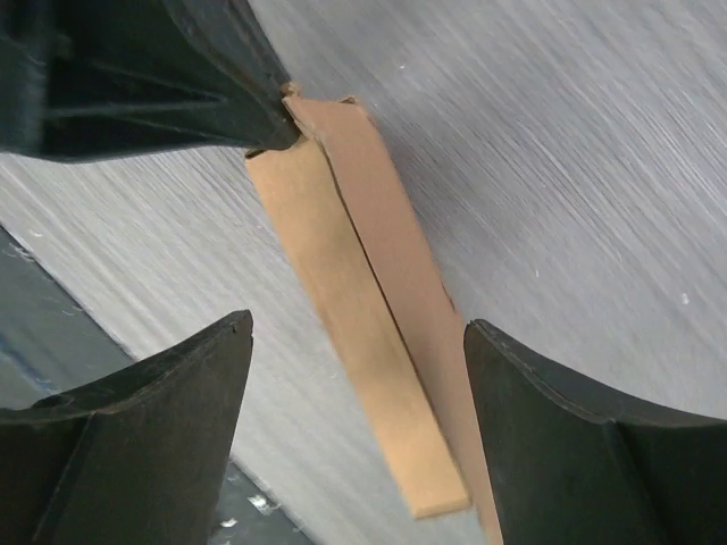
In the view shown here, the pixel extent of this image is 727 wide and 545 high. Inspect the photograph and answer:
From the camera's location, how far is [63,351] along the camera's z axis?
0.968ft

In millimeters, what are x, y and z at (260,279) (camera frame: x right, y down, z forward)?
(-65, 5, 279)

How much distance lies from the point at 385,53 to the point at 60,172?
0.694 ft

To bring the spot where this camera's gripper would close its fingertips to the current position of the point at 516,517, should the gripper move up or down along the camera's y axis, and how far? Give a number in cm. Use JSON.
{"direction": "down", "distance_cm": 3.8}

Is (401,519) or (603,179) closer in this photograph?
(603,179)

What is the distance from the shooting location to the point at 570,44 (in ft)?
0.803

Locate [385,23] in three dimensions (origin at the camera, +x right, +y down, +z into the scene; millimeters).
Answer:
(11, -140, 248)

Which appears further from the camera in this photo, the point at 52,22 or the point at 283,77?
the point at 283,77

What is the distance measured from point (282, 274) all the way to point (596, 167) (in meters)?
0.197

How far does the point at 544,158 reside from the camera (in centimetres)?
25.6

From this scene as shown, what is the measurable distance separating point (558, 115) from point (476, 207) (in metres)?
0.068

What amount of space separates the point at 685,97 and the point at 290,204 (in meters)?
0.233

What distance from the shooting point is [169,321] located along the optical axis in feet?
0.943

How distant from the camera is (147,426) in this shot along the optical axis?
0.080 m

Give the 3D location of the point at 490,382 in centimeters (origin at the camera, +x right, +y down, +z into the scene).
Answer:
(3.4, 3.0, 12.1)

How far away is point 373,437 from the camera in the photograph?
294 millimetres

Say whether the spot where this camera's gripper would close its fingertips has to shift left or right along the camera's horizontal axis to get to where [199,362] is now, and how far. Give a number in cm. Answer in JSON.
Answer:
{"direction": "left", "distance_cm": 3.6}

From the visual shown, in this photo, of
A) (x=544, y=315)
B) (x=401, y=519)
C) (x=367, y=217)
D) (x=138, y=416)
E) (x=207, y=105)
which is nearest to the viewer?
(x=138, y=416)

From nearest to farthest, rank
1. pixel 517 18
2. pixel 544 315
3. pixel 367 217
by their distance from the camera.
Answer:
pixel 367 217, pixel 517 18, pixel 544 315

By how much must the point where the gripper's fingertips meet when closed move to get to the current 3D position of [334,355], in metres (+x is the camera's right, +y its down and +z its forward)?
(-0.017, 0.036, 0.136)

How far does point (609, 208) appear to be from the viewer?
0.259m

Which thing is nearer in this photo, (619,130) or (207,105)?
(207,105)

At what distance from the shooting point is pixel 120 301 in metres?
0.287

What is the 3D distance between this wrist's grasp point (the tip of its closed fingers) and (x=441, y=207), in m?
0.137

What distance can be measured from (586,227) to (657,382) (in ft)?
0.359

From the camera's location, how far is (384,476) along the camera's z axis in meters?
0.298

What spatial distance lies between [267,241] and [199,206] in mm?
47
